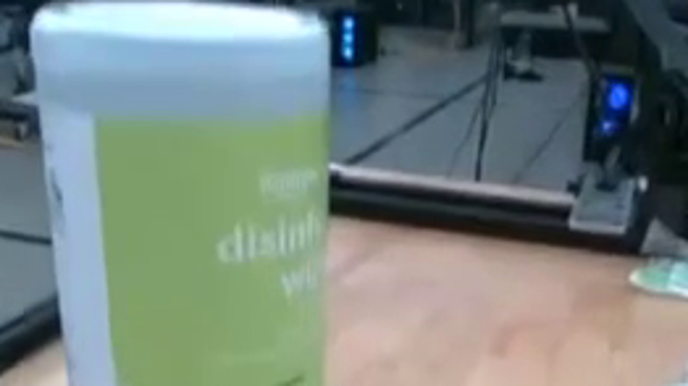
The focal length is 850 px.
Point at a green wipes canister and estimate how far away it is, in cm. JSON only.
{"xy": [177, 82], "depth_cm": 27.3}
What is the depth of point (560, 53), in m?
1.403
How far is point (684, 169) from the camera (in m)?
0.720
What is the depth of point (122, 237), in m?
0.293
